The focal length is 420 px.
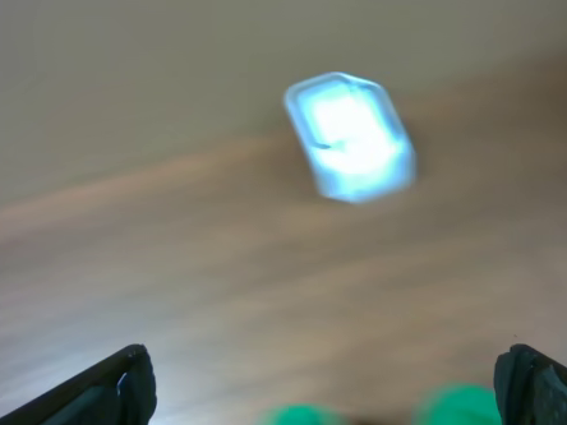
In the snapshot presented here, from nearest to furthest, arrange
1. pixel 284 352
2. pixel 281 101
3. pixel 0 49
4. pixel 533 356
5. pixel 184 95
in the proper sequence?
pixel 533 356, pixel 284 352, pixel 0 49, pixel 184 95, pixel 281 101

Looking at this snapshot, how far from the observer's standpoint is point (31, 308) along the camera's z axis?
50.5 centimetres

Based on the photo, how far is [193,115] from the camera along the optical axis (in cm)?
55.3

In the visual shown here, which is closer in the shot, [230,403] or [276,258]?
[230,403]

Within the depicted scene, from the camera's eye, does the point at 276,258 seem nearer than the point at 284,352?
No

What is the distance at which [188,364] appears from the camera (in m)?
0.427

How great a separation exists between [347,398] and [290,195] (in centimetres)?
25.1

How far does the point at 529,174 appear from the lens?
1.559ft

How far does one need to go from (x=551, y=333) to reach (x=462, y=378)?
98 mm

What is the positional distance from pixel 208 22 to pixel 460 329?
1.360 feet

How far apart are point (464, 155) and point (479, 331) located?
0.233m

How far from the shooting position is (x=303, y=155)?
0.563m

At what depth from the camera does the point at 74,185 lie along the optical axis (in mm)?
604

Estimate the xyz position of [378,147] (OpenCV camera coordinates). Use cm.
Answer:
(10.8, -7.4, 46.1)

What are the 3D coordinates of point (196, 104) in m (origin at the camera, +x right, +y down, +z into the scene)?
(-0.108, -0.136, 0.539)

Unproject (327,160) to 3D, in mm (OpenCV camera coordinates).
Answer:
(51, -59, 464)

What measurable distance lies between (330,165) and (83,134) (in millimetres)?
313

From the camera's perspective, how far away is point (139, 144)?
1.882 ft

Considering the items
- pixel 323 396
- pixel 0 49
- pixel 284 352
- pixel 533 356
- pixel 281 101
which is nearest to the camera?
pixel 533 356

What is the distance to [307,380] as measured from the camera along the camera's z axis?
15.45 inches

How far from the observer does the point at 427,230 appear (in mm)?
459

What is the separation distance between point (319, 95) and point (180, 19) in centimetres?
16.8
